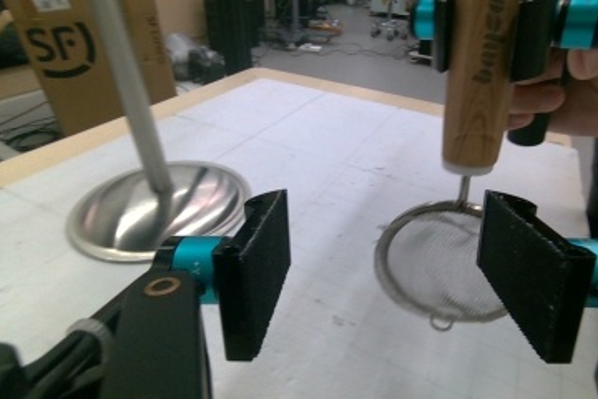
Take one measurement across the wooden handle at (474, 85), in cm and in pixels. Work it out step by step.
True span: about 2.0 cm
Endpoints: (447, 83), (510, 89)
Apparent span = sqrt((510 - 447)^2 + (89 - 83)^2) = 63 px
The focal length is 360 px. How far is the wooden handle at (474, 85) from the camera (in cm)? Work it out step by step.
Depth = focal length * true span / apparent span = 360 * 2.0 / 63 = 11.4 cm
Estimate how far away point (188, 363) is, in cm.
5.1
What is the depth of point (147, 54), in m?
1.680
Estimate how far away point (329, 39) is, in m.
3.584
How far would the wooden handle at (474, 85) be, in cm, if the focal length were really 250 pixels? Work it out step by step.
Depth = focal length * true span / apparent span = 250 * 2.0 / 63 = 7.9 cm
